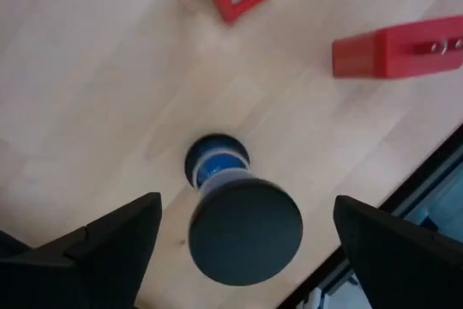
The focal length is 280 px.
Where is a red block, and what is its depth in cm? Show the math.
Pixel: (417, 48)
Opposite edges: (397, 26), (405, 77)
Size in the image = √((405 − 397)² + (77 − 26)²) = 52 px
Actual size ≈ 2.6 cm
Depth = focal length × actual size ÷ size in the image = 280 × 2.6 ÷ 52 = 14.0 cm
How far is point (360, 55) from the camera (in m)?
0.162
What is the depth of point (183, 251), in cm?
21.9
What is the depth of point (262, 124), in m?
0.200
